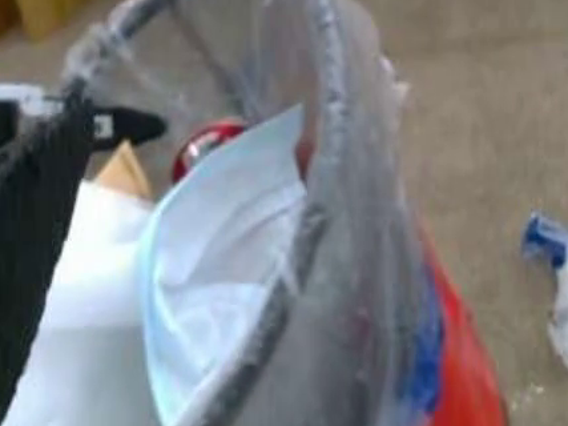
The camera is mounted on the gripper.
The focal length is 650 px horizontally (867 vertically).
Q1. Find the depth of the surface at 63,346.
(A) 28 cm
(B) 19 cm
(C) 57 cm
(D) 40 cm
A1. A

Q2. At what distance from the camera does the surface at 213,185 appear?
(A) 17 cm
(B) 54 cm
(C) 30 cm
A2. C

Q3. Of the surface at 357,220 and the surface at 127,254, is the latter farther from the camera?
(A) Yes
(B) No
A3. A

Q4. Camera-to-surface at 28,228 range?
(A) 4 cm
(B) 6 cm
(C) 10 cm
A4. C

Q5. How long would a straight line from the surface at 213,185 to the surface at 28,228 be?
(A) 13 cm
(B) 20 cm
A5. B

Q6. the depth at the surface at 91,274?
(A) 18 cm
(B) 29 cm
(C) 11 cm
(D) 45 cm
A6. B

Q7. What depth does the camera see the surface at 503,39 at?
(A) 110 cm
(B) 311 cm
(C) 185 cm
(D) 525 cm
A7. A

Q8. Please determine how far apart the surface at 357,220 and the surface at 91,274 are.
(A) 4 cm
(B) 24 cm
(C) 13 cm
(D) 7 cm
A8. C

